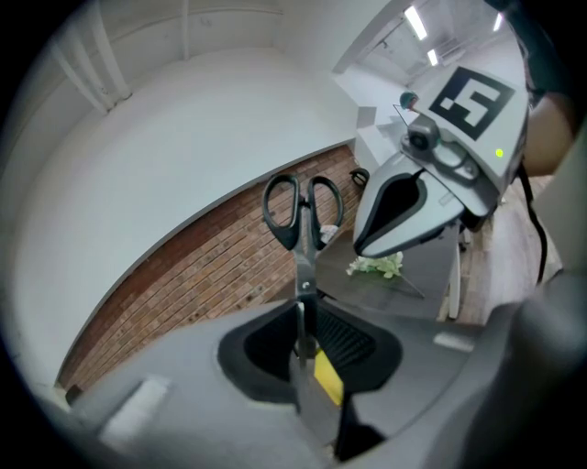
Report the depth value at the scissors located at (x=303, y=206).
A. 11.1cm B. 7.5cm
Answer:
A
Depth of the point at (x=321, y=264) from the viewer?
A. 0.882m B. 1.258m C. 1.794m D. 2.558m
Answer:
A
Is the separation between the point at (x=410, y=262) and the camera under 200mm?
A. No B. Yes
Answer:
A
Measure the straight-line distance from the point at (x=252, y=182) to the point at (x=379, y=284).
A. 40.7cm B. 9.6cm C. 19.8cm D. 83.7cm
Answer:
D
